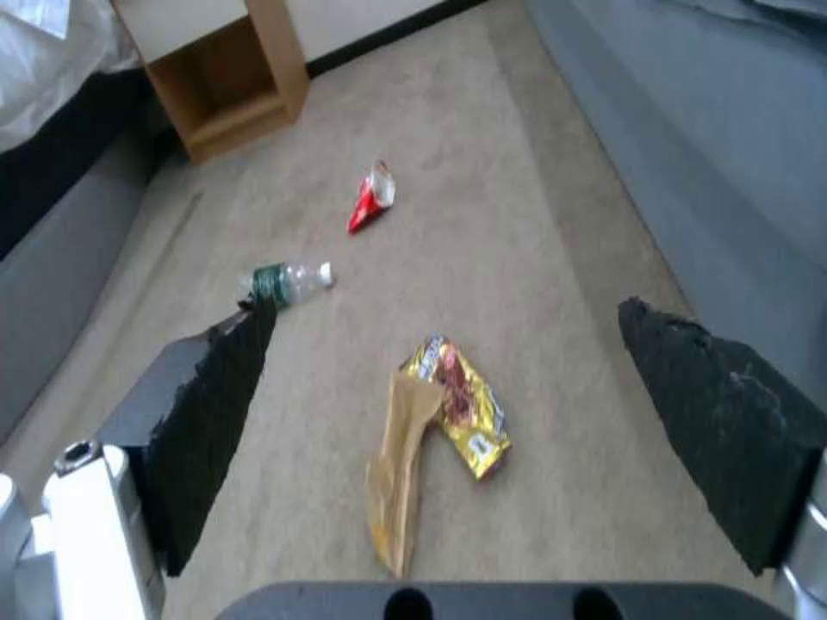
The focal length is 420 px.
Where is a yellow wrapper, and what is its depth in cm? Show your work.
Pixel: (469, 408)
Edge pixels: (422, 344), (501, 459)
Size in pixels = √((501 - 422)² + (459 - 344)²) = 140 px
True size ≈ 18.5 cm
Distance = focal length × true size / size in pixels = 420 × 18.5 / 140 = 55.5 cm
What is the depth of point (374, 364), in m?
0.648
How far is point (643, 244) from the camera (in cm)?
61.4
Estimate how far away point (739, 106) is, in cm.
34.1
